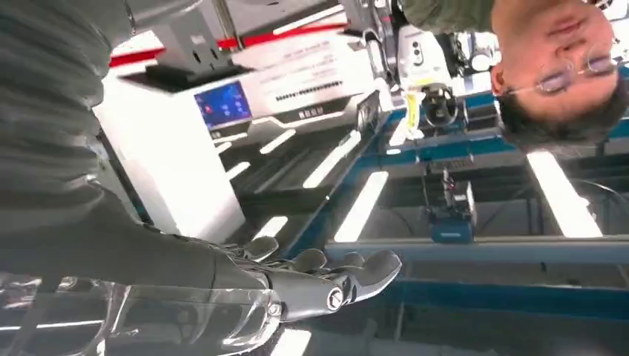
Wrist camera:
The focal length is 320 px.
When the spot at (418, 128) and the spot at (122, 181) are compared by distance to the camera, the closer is the spot at (418, 128).
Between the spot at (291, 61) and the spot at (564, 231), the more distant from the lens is the spot at (291, 61).
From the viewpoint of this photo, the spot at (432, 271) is two hundred thirty-seven centimetres away.
